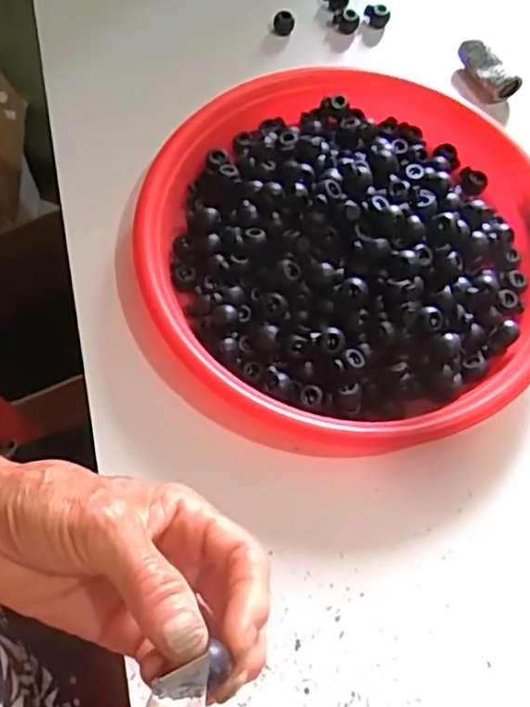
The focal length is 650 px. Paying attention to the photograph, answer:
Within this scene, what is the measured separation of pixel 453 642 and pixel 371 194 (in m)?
0.250

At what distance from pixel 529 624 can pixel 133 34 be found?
49.6cm

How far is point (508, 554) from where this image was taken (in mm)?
351

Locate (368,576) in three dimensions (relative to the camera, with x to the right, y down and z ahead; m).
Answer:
(0.055, 0.118, 0.343)

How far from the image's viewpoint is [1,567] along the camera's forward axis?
0.837 ft

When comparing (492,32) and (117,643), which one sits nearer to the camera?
(117,643)

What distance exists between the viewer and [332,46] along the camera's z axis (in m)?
0.493

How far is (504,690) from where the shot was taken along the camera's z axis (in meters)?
0.328

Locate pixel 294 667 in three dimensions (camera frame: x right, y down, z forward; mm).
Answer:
(15, 158, 323)

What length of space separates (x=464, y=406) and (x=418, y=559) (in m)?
0.085

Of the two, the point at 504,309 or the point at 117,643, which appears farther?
the point at 504,309

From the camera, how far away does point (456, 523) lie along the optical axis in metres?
0.356

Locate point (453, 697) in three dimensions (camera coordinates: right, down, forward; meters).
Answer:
(0.094, 0.172, 0.324)

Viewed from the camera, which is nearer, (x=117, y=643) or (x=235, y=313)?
(x=117, y=643)

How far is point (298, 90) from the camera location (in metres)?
0.441

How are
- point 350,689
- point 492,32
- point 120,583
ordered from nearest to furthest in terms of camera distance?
point 120,583 → point 350,689 → point 492,32

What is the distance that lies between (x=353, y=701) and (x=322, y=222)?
0.836 feet

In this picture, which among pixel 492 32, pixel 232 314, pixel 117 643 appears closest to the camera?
pixel 117 643

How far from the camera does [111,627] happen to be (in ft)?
0.853

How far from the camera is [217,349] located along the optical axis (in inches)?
14.66

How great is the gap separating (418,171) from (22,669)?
398 millimetres

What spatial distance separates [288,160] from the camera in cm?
41.0
